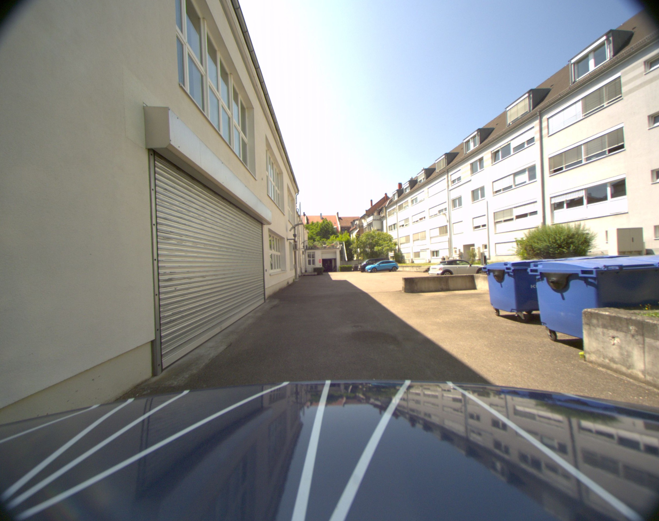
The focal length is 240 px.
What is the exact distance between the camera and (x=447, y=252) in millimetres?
31297

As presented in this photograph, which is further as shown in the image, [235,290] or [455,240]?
[455,240]

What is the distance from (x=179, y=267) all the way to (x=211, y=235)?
137 cm

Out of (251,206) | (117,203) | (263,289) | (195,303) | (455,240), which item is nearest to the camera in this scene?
(117,203)

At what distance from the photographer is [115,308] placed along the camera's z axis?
2.77 m

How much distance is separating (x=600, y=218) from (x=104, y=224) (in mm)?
23874

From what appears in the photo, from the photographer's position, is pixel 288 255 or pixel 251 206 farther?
pixel 288 255

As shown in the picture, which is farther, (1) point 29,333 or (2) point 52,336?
(2) point 52,336

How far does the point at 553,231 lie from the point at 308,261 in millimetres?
30328

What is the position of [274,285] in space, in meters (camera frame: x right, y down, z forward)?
(-2.68, 1.22, 11.56)

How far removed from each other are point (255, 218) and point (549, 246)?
53.7 ft

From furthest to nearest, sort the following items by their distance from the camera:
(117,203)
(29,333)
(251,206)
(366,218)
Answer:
(366,218), (251,206), (117,203), (29,333)

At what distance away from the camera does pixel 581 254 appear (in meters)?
13.0

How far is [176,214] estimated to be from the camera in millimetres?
3965

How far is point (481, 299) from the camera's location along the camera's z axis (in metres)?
8.43

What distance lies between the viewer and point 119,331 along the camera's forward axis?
2.78m

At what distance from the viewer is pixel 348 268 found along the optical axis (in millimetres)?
37052

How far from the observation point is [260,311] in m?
8.54

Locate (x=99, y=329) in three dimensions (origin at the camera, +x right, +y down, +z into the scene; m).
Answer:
(-2.50, 0.75, 2.55)

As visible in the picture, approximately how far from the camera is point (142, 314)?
10.3 ft

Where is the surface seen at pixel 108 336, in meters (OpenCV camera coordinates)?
(-2.50, 0.86, 2.65)

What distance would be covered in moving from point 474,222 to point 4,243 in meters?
31.0

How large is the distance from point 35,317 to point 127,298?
923 mm
